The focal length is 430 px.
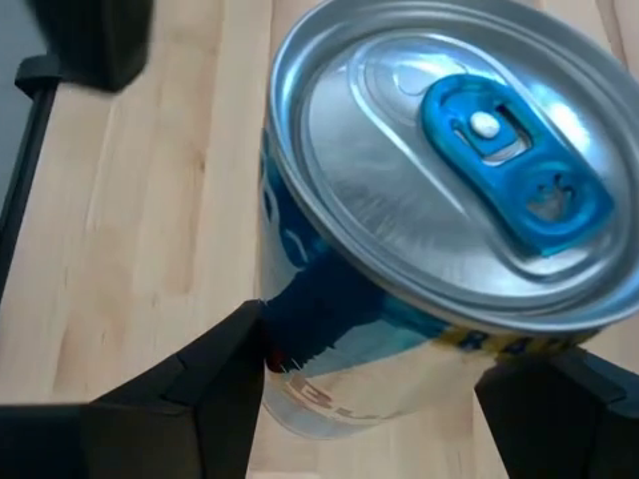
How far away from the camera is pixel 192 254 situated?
31.8 centimetres

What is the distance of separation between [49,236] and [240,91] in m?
0.192

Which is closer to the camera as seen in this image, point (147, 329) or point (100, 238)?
point (147, 329)

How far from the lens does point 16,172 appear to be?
0.369 metres

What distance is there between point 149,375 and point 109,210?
1.018 feet

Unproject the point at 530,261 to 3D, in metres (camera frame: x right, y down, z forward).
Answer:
(0.025, 0.003, 0.050)

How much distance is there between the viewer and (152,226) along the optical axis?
33.1cm

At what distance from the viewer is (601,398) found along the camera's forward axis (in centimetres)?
5.8

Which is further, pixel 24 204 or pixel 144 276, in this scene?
pixel 24 204

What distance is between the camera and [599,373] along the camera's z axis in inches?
2.59

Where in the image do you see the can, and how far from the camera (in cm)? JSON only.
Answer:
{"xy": [441, 226], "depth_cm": 5.1}

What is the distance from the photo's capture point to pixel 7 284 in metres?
0.330

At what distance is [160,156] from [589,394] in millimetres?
350

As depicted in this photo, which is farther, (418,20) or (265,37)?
(265,37)

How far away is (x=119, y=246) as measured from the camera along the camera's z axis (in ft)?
1.078

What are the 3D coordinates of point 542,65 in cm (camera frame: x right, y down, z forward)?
(3.2, -2.5, 6.1)

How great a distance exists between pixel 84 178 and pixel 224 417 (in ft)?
1.131

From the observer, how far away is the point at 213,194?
0.333 m
